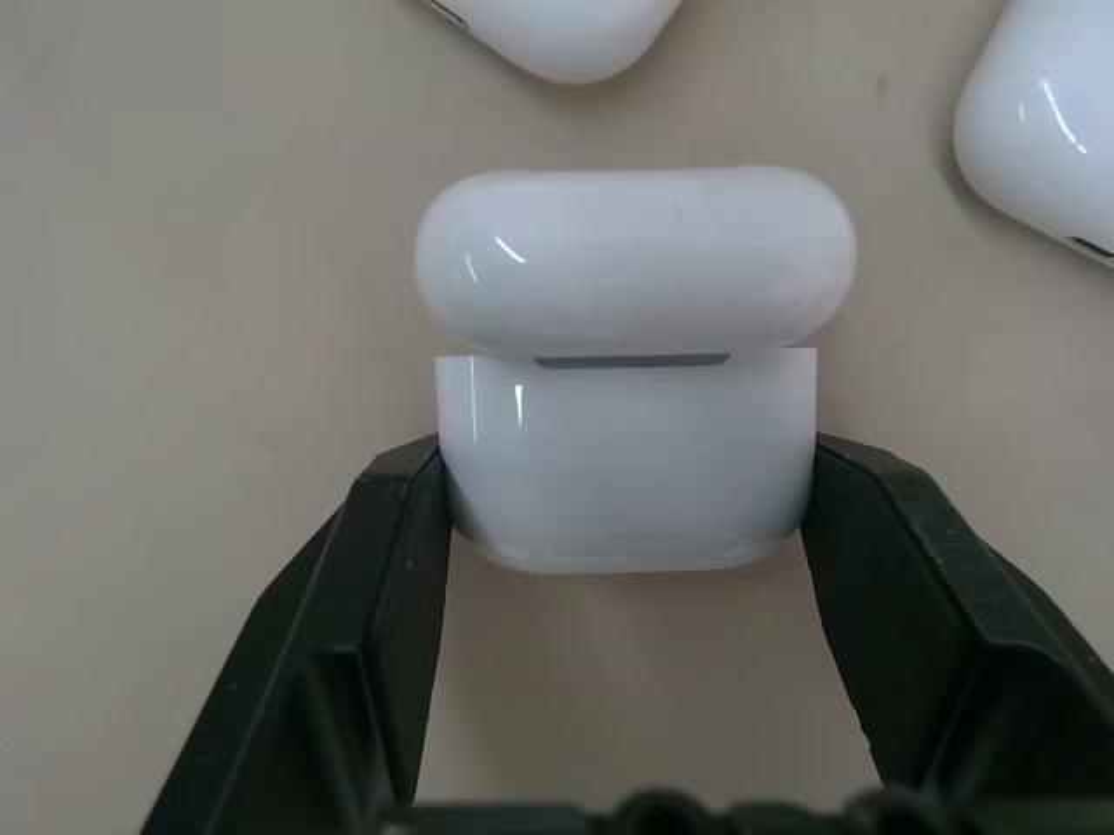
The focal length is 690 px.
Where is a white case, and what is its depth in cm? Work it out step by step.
Location: (625, 409)
Edge pixels: (633, 173), (642, 572)
Apparent span = sqrt((642 - 633)^2 + (572 - 173)^2) = 399 px
Actual span ≈ 4.8 cm
Depth = focal length * actual span / apparent span = 690 * 4.8 / 399 = 8.3 cm
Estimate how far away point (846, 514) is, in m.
0.079
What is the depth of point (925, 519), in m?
0.069
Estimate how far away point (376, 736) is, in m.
0.065
